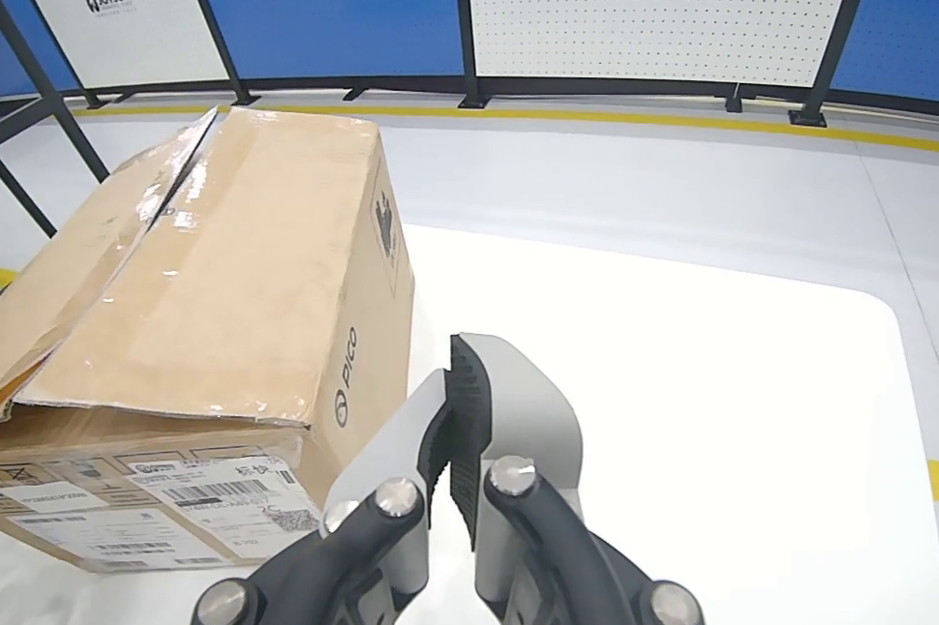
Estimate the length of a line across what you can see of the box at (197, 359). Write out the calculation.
Physical span: about 36.0 cm
Edge pixels: (45, 550), (378, 133)
Span in the image = sqrt((378 - 45)^2 + (550 - 133)^2) = 534 px
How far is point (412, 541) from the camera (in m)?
0.081
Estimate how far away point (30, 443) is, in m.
0.215
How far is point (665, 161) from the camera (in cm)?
177.4
